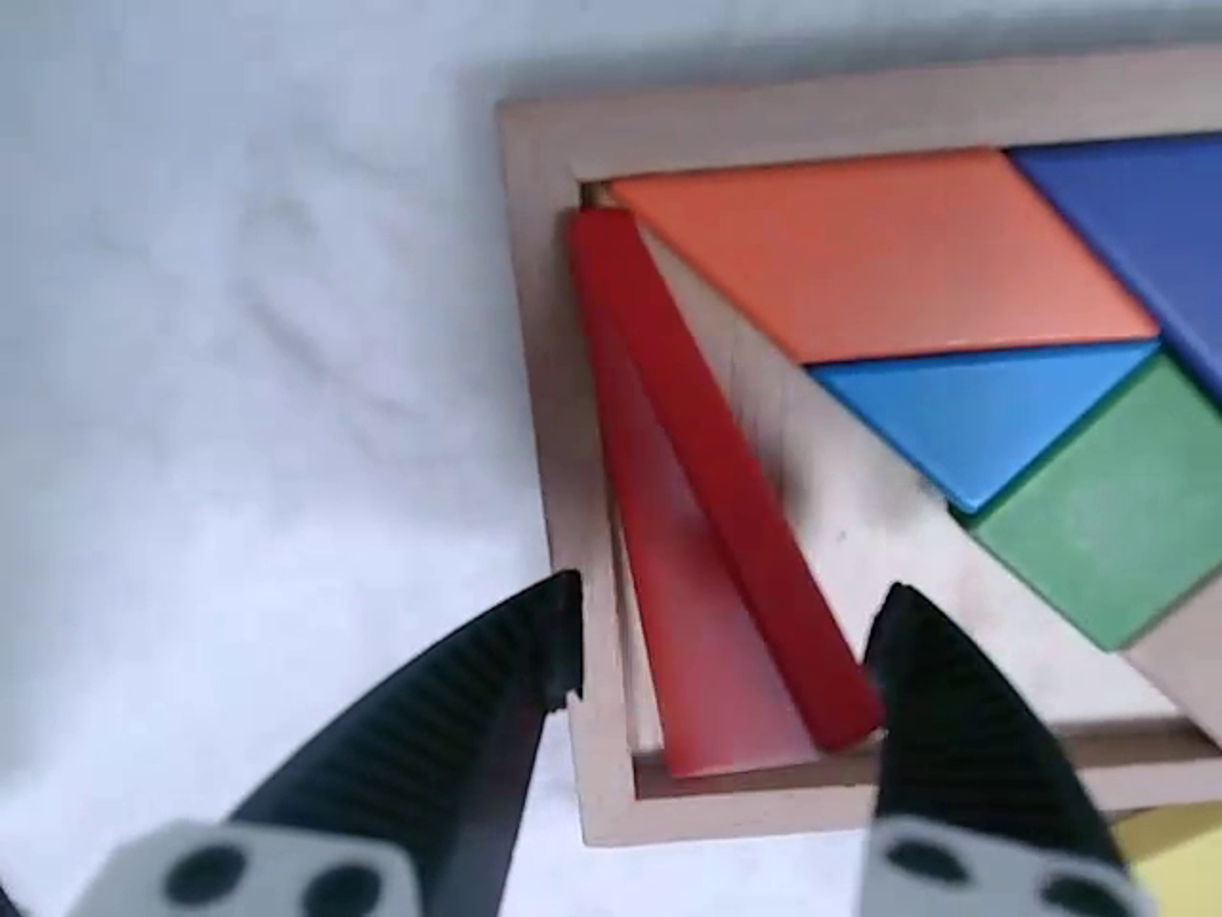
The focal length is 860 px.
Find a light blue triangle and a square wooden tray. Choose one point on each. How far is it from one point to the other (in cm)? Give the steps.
Light blue triangle: at (969, 419), depth: about 12.6 cm
Square wooden tray: at (871, 526), depth: about 13.9 cm
Gap in the image plane: about 2.0 cm
Depth gap = 13.9 - 12.6 = 1.3 cm
Straight-line distance = sqrt(gap in the image plane^2 + depth gap^2) = sqrt(2.0^2 + 1.3^2) = 2.4 cm
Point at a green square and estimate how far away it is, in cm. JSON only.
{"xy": [1110, 530], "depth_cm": 13.4}
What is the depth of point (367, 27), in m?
0.111
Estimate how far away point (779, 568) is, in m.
0.097
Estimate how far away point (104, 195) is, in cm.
11.7
